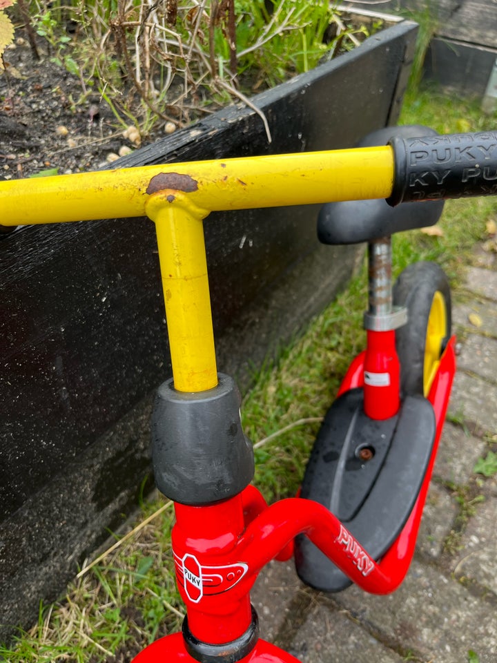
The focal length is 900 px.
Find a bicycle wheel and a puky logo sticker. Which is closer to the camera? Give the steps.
Bicycle wheel: at (422, 324), depth ≈ 94.4 cm
Puky logo sticker: at (206, 577), depth ≈ 62.7 cm
Comparison: 62.7 < 94.4
Answer: puky logo sticker
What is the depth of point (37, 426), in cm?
76.1
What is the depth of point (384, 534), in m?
0.839
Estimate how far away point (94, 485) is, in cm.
85.2
